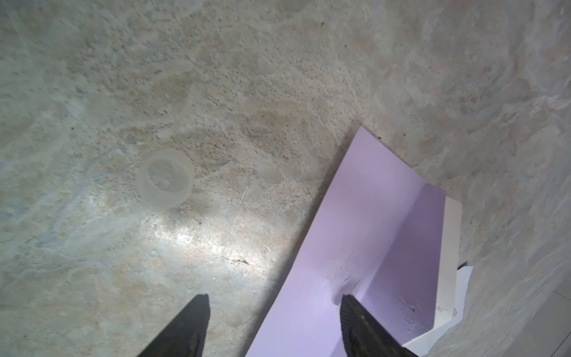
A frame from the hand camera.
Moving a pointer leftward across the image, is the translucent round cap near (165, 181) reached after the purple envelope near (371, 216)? Yes.
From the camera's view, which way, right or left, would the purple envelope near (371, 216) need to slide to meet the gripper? Left.
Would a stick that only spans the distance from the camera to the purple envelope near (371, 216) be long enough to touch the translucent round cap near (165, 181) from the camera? Yes.
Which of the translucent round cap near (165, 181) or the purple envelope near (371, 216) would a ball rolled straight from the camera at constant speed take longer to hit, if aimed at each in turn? The purple envelope.
